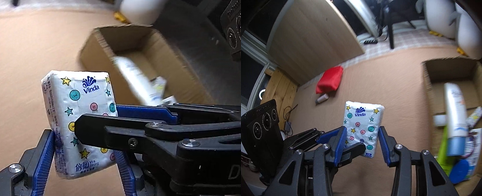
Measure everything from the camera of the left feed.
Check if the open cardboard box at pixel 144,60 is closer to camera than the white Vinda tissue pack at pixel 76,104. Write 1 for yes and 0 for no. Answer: 0
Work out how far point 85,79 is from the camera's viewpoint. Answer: 5 inches
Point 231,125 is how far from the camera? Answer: 3 inches
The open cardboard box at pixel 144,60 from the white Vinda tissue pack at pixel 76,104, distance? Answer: 11 inches
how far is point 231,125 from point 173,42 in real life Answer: 21 inches
